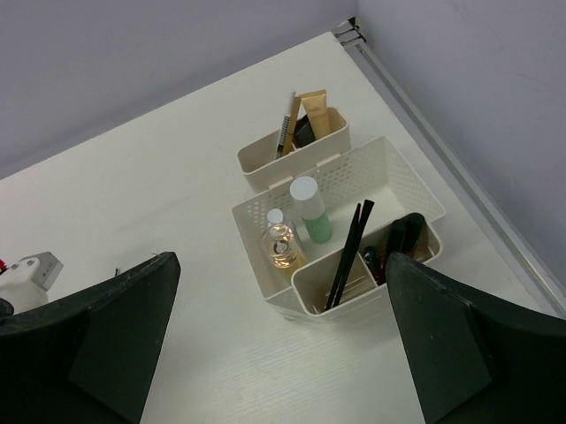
farther object (point (111, 117) | point (505, 124)) = Point (111, 117).
camera range to point (104, 308) = 90 millimetres.
point (263, 25) observed depth = 643 millimetres.
front-most of point (157, 373), point (103, 54) = Point (157, 373).
camera range to point (64, 120) = 673 millimetres.
distance between point (111, 117) and point (104, 308) = 712 millimetres.
